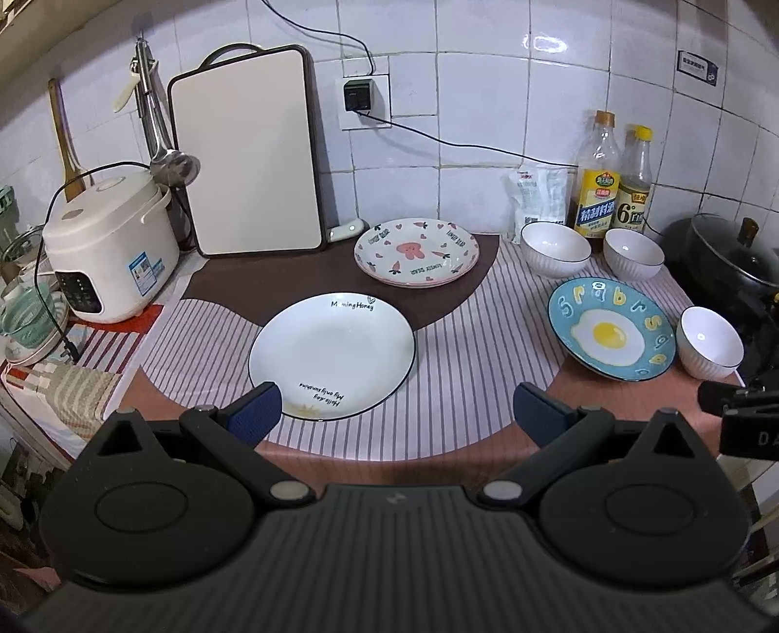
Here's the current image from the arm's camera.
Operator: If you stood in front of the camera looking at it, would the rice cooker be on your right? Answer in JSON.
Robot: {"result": "yes"}
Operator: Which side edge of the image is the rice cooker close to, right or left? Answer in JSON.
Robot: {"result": "left"}
